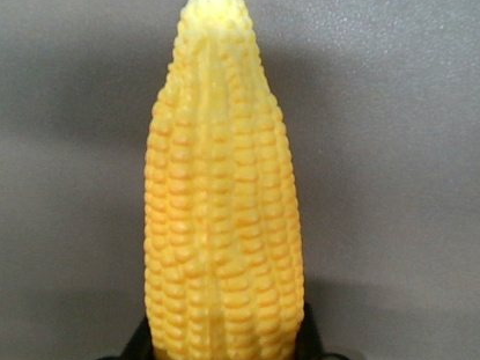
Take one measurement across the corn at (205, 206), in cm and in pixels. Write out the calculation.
Real size ≈ 4.1 cm
Opposite edges: (146, 206), (297, 206)
Size in the image = 297 − 146 = 151 px
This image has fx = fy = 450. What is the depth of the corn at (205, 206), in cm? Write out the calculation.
Depth = focal length × real size ÷ size in the image = 450 × 4.1 ÷ 151 = 12.2 cm
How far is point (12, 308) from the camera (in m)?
0.161
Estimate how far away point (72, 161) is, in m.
0.148
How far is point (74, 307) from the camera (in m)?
0.159
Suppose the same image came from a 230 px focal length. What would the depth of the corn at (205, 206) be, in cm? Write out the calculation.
Depth = focal length × real size ÷ size in the image = 230 × 4.1 ÷ 151 = 6.2 cm
